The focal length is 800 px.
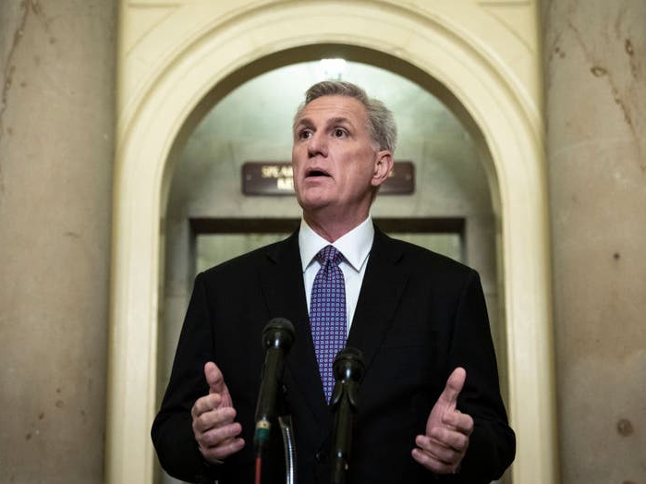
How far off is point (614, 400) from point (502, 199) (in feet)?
3.55

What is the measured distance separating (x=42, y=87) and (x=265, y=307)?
1.88 metres

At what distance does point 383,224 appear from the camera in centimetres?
609

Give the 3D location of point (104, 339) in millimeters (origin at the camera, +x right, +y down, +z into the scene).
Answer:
(-936, 418, 3446)

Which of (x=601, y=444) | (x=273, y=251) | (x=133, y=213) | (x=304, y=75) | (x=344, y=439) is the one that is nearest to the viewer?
(x=344, y=439)

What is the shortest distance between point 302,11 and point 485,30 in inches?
35.6

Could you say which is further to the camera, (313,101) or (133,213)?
(133,213)

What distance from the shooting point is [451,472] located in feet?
5.65

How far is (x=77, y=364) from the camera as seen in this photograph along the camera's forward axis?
10.8 feet

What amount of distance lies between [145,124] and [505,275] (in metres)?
1.86

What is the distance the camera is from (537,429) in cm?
353

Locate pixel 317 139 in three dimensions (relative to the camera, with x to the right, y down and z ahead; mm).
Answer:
(-16, -293, 2280)

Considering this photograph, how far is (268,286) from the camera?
2.16 m

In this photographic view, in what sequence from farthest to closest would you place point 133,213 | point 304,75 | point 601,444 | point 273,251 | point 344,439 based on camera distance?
point 304,75 > point 133,213 > point 601,444 > point 273,251 > point 344,439

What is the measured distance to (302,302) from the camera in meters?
2.09

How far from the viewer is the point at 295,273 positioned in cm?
216

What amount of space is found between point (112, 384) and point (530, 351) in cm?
189

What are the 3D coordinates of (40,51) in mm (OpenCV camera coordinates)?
(-1225, -827, 3481)

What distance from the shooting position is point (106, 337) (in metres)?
3.47

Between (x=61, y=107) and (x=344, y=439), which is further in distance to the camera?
(x=61, y=107)

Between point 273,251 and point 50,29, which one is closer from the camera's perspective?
point 273,251

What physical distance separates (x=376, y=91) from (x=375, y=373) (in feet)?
14.6

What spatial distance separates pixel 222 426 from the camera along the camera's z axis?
65.7 inches
